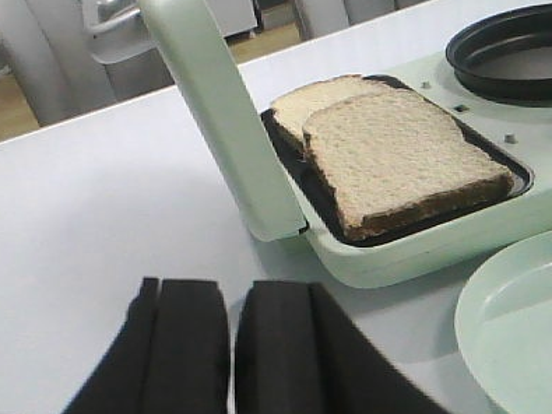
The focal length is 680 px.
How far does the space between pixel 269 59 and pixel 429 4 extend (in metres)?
0.241

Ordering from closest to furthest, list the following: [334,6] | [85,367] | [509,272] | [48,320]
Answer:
[509,272], [85,367], [48,320], [334,6]

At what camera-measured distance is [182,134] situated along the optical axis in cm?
77.5

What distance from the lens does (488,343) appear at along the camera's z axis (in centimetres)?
41.3

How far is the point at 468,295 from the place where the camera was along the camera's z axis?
0.426 metres

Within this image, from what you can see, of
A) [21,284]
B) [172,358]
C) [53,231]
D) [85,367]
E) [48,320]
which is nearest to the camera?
[172,358]

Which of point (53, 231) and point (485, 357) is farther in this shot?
point (53, 231)

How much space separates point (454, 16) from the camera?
0.899m

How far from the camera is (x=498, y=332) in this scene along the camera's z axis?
42.0 centimetres

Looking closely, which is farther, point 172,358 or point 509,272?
point 509,272

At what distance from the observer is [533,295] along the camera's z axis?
0.437 m

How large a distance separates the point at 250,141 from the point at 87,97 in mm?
1428

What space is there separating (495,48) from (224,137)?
0.375 metres

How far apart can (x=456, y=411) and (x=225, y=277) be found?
20.6cm

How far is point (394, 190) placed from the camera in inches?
17.25

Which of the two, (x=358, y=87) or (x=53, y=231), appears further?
(x=53, y=231)

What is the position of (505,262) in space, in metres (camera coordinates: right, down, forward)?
(0.144, 0.034, 0.446)

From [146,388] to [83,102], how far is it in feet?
5.553

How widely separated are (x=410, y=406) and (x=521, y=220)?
38.7cm

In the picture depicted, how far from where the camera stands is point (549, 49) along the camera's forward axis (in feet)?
2.011

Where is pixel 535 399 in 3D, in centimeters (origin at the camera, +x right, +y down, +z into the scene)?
(13.6, 10.0, 37.7)

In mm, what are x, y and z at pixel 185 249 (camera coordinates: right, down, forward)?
(-77, 36, 578)

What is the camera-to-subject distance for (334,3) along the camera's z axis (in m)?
1.356
